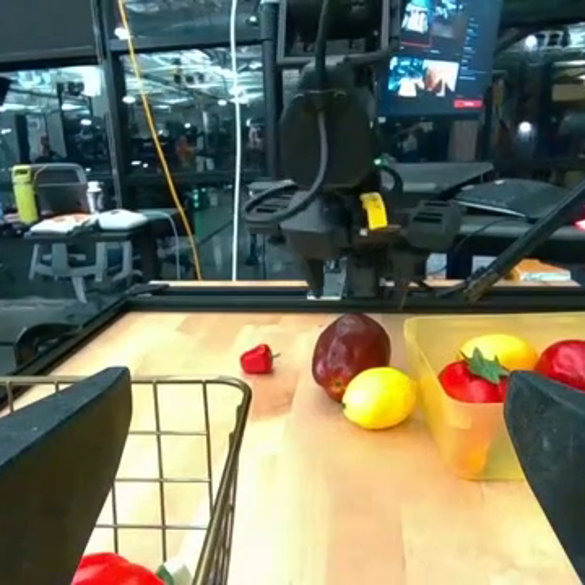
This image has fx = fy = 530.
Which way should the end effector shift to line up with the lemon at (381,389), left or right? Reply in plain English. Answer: Right, as far as I can tell.
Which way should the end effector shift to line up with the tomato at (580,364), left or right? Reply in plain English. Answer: Right, as far as I can tell.
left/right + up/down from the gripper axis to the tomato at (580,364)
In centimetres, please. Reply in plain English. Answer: The gripper should go 23.1 cm right and 13.7 cm down.
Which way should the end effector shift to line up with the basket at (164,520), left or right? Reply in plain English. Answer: Left, as far as I can tell.
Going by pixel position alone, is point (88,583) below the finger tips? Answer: Yes.
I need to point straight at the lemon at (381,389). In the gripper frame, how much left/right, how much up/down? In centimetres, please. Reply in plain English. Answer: To line the gripper up with the lemon at (381,389) in its own frame, it should move 7.8 cm right and 17.1 cm down.
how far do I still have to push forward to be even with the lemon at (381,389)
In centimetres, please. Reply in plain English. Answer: I'd say 30.0 cm.
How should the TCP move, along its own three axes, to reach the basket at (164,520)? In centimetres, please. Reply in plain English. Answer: Measured from the fingertips in the gripper's frame, the basket at (164,520) lies 8.4 cm left, 19.8 cm down and 17.5 cm forward.
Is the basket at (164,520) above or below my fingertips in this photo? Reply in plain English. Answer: The basket at (164,520) appears below the fingertips in the photo.
